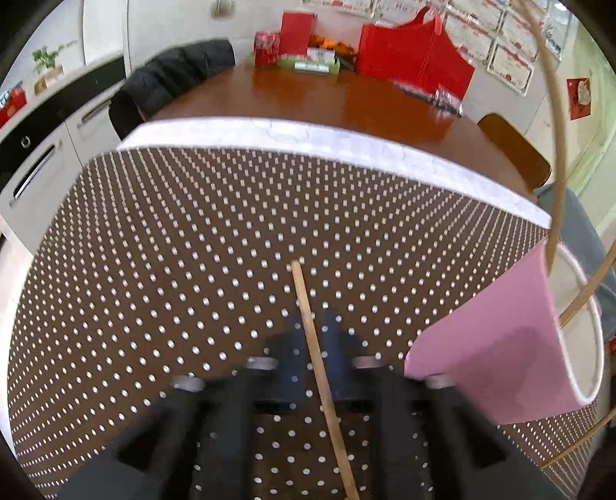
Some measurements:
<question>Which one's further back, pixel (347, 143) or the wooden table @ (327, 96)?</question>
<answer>The wooden table @ (327, 96)</answer>
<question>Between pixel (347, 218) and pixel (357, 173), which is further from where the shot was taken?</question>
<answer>Pixel (357, 173)</answer>
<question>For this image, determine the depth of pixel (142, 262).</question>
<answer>5.7 inches</answer>
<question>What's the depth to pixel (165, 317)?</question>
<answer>5.1 inches</answer>
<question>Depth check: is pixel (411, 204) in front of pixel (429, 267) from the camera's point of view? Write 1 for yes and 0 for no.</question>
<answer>0</answer>
